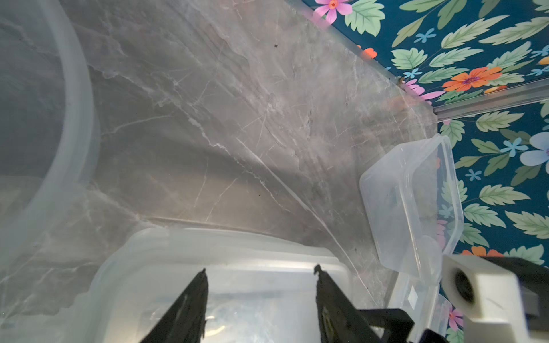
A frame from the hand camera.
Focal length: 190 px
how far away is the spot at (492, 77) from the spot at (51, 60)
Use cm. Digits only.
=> 69.5
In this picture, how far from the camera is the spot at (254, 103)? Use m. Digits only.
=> 0.198
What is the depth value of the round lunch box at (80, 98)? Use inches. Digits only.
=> 5.1
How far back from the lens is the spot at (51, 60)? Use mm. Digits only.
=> 122
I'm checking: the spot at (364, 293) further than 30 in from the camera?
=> nope
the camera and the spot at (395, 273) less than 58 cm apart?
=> yep
